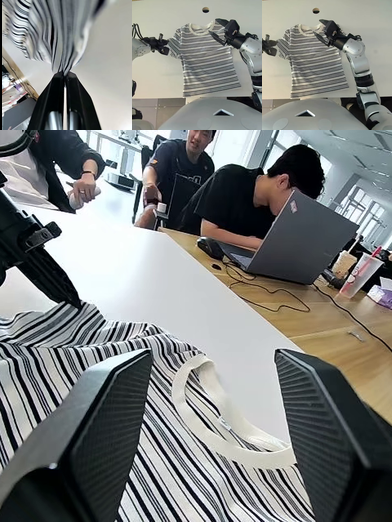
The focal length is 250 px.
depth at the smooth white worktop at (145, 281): 48.2cm.
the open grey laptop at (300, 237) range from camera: 74.0cm.
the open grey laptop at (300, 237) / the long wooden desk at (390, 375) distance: 45.4cm.
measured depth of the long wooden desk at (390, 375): 52.6cm.
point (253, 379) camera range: 34.4cm.
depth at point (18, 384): 21.7cm.
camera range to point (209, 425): 24.9cm.
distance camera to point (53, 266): 28.9cm.
